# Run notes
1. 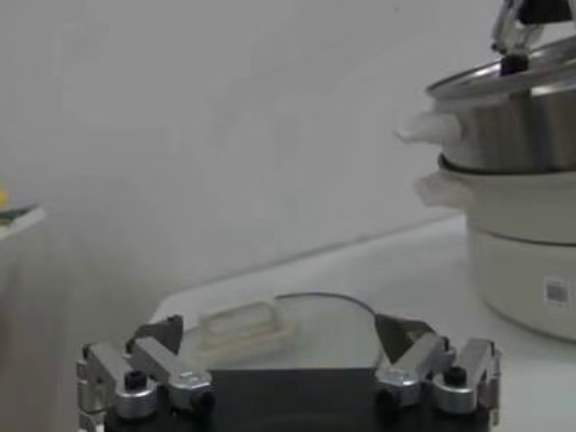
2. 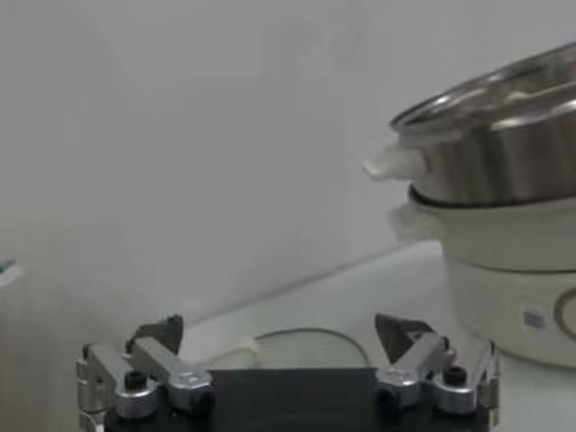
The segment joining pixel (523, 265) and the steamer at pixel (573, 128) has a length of 11 cm.
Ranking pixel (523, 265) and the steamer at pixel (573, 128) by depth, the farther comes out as pixel (523, 265).
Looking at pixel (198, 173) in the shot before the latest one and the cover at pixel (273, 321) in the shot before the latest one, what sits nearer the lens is the cover at pixel (273, 321) in the shot before the latest one.
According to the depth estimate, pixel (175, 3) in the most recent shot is 69 cm from the camera.
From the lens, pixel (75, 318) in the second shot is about 81 cm away.
